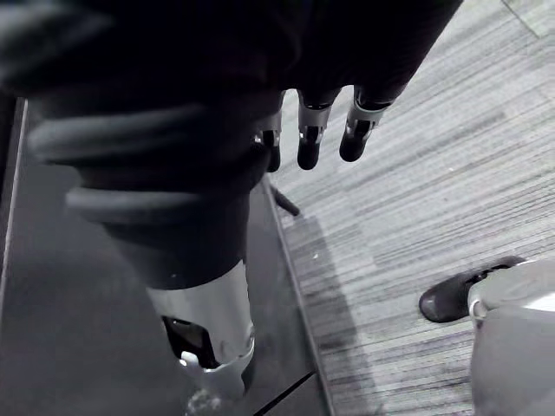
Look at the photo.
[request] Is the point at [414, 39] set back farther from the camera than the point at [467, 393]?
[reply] No
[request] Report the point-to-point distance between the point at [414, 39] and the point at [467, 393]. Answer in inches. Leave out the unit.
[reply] 24.6
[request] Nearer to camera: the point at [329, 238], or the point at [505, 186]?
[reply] point at [505, 186]
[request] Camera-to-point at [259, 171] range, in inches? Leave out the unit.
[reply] 2.4
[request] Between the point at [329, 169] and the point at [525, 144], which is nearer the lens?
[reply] point at [525, 144]
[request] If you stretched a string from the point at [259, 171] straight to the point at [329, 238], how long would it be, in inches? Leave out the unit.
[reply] 24.9
